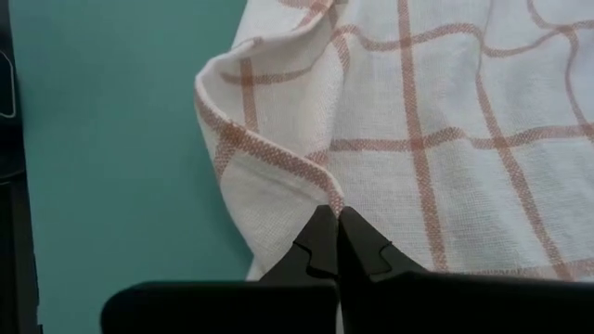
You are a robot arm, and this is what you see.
<question>delta depth the spot at pixel (134, 74) vs the spot at pixel (443, 185)? [mm] Leave out the unit.</question>
<answer>25</answer>
<question>The spot at pixel (409, 133) is how far from the camera? [mm] Leave out the unit.</question>
<answer>151</answer>
<question>Of the spot at pixel (446, 88) and the spot at pixel (64, 246), which lies nearer to the camera?</question>
<answer>spot at pixel (64, 246)</answer>
<question>What's the length of the vector from the spot at pixel (446, 88) to the spot at pixel (409, 133)? [mm] Leave out the unit.</question>
<answer>36</answer>
<question>does the spot at pixel (122, 126) sit further than 80 millimeters away from the lens</question>
<answer>yes</answer>
<question>Measure how far the spot at pixel (64, 246) and the spot at pixel (134, 74) are from each other. [mm] Leave out the unit.</question>
<answer>95</answer>
